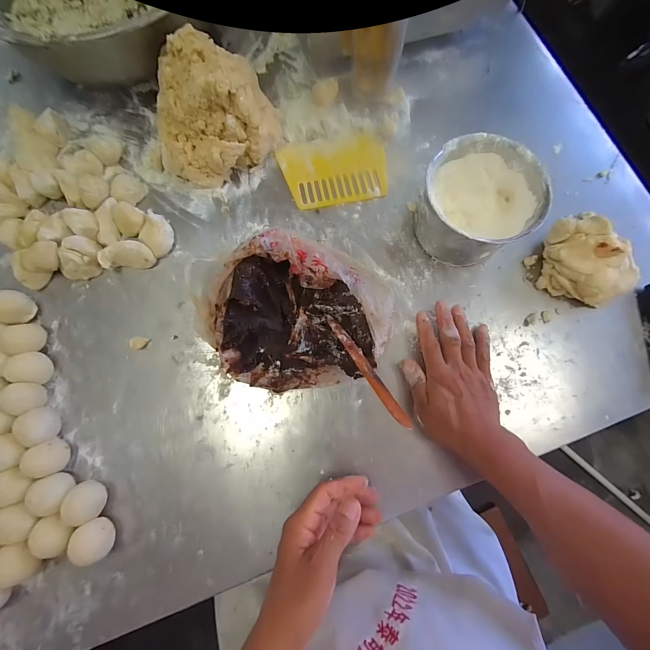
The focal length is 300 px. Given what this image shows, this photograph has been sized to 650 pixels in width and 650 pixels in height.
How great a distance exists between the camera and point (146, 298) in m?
0.430

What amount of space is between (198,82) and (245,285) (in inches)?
10.77

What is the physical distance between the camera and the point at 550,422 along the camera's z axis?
1.291 ft

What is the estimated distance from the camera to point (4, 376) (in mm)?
367

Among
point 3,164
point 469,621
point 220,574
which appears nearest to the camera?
point 469,621

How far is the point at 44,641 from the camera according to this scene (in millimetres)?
332

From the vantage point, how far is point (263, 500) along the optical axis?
0.365 m

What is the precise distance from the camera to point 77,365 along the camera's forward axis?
0.405m

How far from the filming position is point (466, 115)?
20.24 inches

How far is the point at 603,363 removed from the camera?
0.417m

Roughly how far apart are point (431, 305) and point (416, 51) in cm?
48.6

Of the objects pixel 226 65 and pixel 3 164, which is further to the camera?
pixel 3 164

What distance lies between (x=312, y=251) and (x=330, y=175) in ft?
0.532

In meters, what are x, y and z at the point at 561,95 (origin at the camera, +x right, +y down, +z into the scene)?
(0.397, -0.386, 0.500)

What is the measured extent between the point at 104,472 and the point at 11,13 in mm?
733

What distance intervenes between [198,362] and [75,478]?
19.7 centimetres

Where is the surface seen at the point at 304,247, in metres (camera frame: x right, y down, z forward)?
(-0.028, -0.106, 0.409)

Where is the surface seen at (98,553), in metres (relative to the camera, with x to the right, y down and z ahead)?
(-0.254, 0.256, 0.334)

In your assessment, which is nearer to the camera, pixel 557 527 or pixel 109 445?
pixel 557 527

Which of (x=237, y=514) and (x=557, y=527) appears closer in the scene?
(x=557, y=527)

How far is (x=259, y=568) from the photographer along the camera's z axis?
1.143ft

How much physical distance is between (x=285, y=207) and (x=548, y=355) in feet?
1.433

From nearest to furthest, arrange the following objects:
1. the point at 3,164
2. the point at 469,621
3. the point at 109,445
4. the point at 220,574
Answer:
1. the point at 469,621
2. the point at 220,574
3. the point at 109,445
4. the point at 3,164
